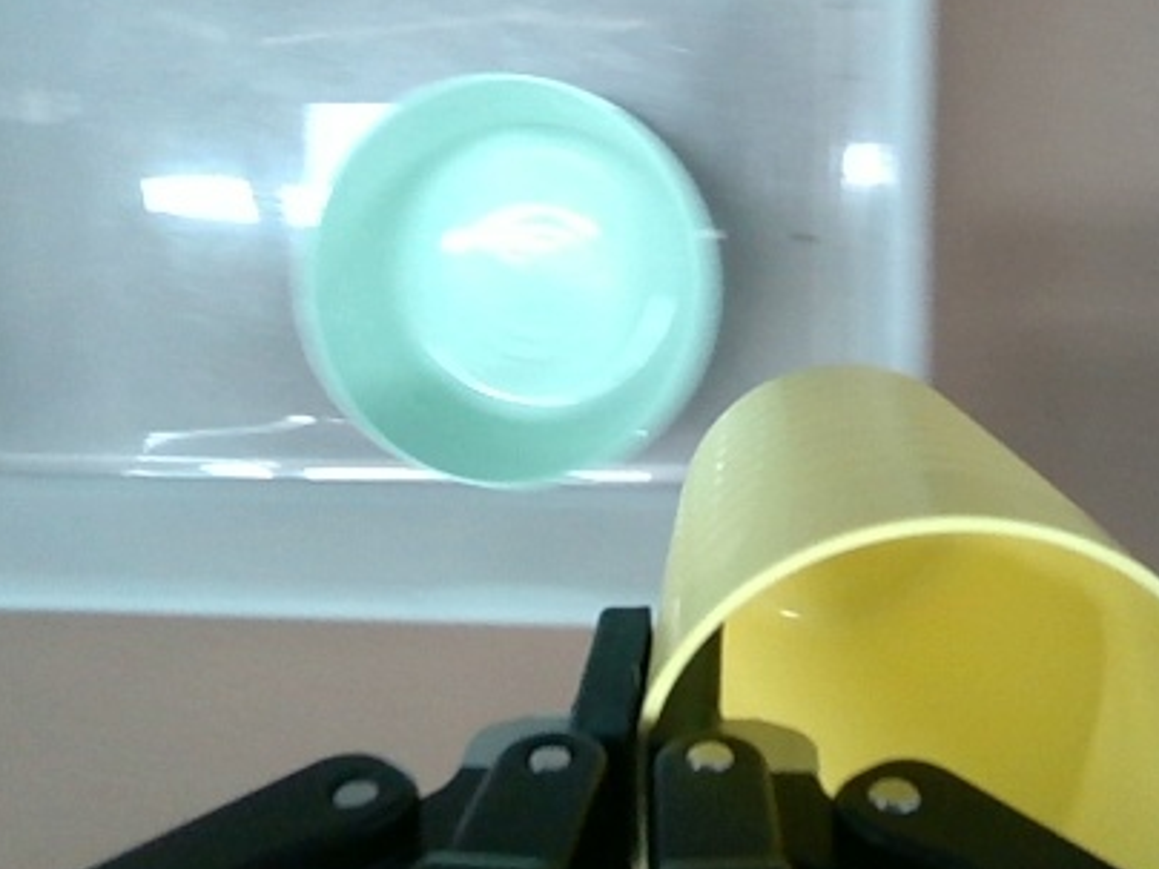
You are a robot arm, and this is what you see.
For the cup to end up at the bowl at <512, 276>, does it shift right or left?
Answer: Left.
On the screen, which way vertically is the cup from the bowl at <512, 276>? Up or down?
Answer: Down.
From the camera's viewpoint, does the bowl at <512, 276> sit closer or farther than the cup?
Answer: Farther.
